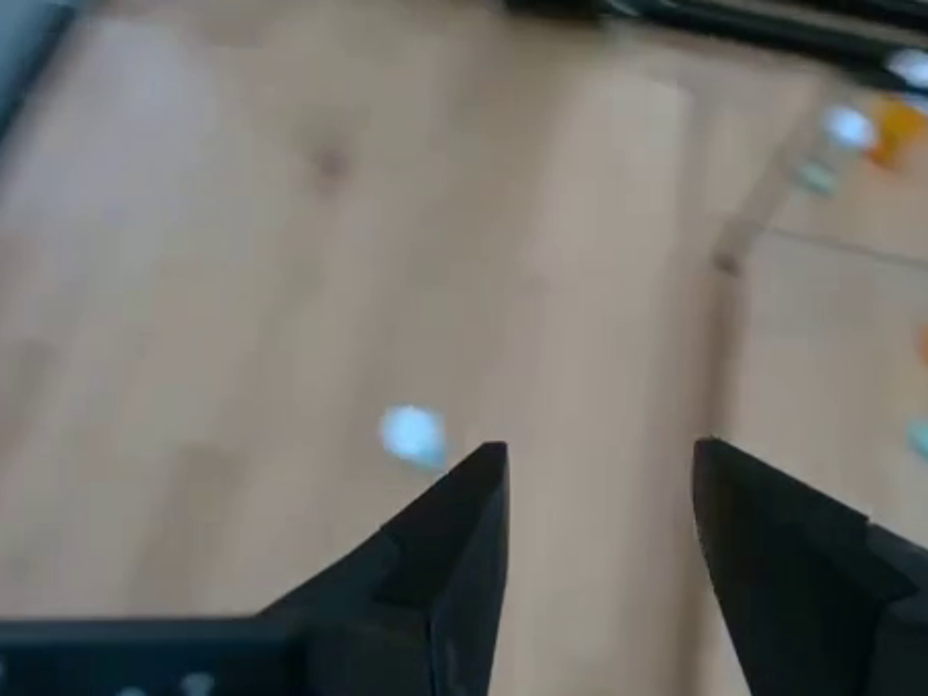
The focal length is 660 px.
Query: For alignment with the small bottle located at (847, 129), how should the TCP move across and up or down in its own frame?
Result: Right 19.7 cm, up 4.6 cm
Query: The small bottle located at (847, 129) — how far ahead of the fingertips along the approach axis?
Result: 38.2 cm
